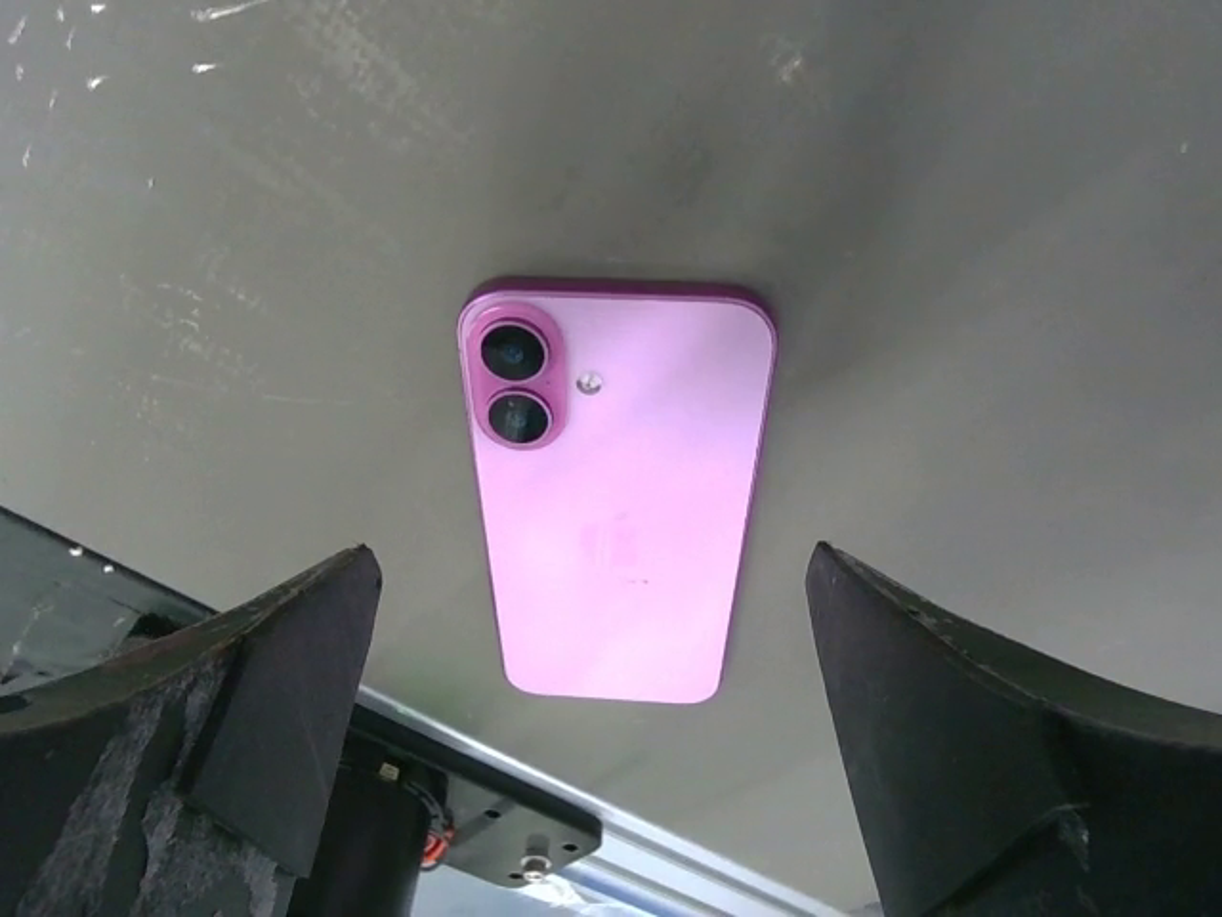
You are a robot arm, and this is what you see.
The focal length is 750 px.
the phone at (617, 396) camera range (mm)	173
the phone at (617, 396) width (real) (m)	0.070
